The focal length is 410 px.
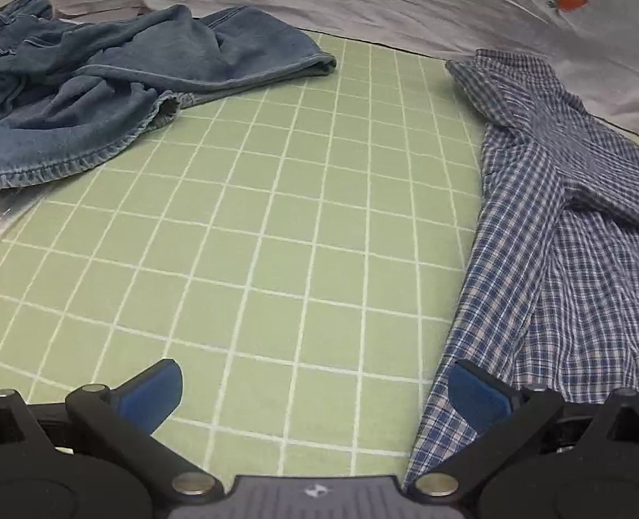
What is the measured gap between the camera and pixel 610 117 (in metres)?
0.611

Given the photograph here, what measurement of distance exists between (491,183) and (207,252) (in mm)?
257

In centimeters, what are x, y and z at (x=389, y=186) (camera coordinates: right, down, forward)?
(6.2, -6.4, 35.8)

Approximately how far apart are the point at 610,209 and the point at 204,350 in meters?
0.417

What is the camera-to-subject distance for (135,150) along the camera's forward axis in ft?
1.127

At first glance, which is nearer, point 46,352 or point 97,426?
point 97,426

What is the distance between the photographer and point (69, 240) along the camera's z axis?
271mm

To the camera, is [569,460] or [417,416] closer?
[569,460]

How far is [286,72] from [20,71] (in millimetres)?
312

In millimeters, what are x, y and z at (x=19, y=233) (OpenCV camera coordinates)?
(-239, -22, 266)

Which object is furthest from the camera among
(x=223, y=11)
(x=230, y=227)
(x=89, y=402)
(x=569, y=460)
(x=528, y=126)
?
(x=223, y=11)

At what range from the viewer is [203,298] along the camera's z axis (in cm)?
25.9

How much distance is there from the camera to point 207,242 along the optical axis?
28.8 cm

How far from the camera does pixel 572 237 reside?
0.337 meters

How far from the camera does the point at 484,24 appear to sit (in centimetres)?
56.6

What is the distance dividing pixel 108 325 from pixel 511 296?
0.885ft

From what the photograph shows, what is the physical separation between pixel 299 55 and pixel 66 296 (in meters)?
0.377

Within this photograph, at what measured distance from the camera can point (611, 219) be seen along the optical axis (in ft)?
1.195

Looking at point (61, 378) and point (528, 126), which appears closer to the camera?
point (61, 378)

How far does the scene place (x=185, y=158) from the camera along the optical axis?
0.344 meters

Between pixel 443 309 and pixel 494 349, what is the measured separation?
0.052 meters

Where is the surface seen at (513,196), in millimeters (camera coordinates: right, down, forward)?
(165, -54, 321)

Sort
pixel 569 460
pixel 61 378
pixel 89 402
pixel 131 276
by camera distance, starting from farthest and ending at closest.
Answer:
pixel 131 276, pixel 61 378, pixel 89 402, pixel 569 460
